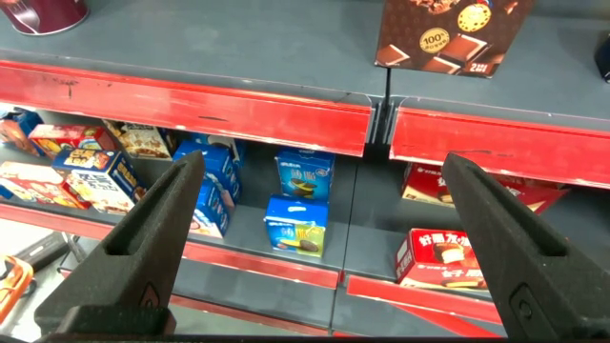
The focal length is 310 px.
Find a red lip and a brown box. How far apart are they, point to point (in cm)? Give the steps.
Red lip: at (191, 95), depth ~ 25.0 cm
Brown box: at (448, 34), depth ~ 21.0 cm
Offset in the image plane ~ 19.2 cm
Depth offset = 25.0 - 21.0 = 4.0 cm
Distance = sqrt(offset in the image plane**2 + depth offset**2) = sqrt(19.2**2 + 4.0**2) = 19.6 cm
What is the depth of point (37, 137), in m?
0.617
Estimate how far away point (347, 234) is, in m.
0.605
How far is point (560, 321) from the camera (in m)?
0.066
